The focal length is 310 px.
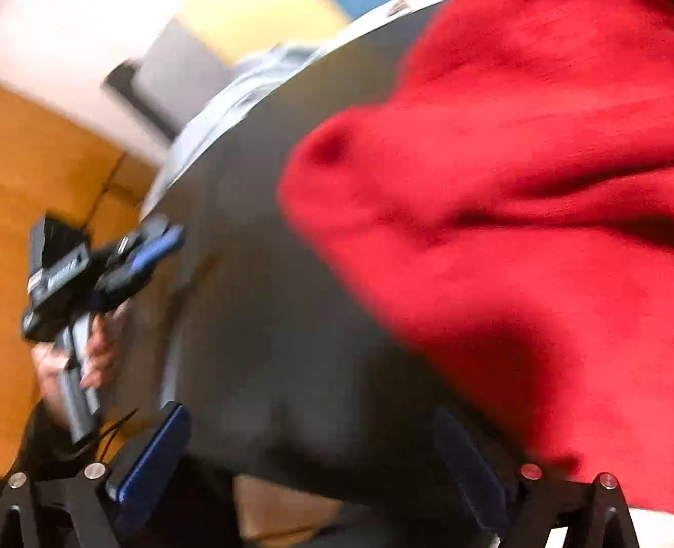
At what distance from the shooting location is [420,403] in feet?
0.43

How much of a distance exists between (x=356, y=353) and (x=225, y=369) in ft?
0.40

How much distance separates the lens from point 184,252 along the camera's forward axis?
38.4cm

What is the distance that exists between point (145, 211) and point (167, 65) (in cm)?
56.0

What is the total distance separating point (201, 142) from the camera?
79.2 centimetres

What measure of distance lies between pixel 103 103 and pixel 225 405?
164.8 centimetres

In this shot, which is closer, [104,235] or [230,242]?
[230,242]

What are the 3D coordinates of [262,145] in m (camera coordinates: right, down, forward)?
(-0.089, -0.163, 0.362)

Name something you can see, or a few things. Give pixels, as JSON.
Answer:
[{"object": "sweater", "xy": [541, 201]}]

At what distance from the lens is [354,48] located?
1.110ft

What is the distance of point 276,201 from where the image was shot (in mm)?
283

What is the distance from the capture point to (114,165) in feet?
4.03

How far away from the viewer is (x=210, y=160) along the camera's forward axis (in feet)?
1.59

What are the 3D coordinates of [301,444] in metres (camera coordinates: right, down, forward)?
(-0.019, 0.097, 0.160)

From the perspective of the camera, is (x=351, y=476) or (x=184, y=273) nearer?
(x=351, y=476)

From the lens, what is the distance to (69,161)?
1.01m

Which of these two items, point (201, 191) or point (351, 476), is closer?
point (351, 476)

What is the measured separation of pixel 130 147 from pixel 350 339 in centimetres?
176.9
